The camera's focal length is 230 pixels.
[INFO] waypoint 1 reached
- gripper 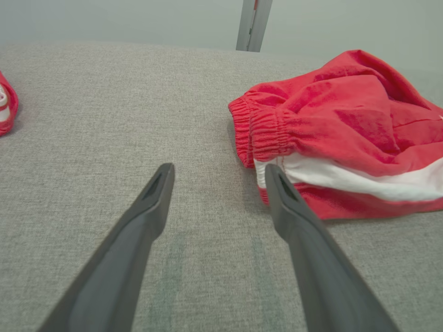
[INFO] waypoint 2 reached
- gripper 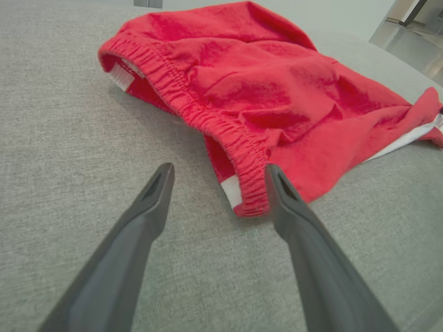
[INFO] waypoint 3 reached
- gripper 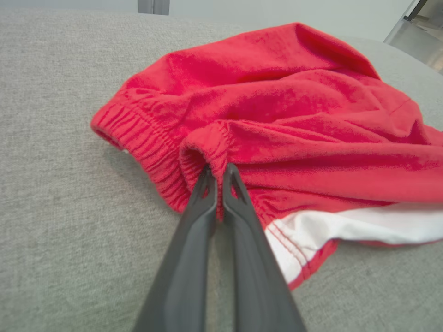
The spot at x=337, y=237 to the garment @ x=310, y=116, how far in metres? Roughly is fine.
Approximately 0.07 metres.
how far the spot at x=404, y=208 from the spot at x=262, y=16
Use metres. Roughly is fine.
Approximately 0.66 metres.
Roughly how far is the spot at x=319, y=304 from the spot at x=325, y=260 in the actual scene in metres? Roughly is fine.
Approximately 0.02 metres.
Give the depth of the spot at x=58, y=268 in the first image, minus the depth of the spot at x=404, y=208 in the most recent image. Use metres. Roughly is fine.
-0.02 metres.
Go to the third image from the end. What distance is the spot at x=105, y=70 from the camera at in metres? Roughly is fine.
Approximately 0.25 metres.
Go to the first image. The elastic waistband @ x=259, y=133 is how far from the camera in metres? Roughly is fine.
Approximately 0.13 metres.
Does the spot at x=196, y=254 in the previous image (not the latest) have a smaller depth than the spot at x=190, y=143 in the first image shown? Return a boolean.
True
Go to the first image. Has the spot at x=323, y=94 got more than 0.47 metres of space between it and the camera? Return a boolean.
False
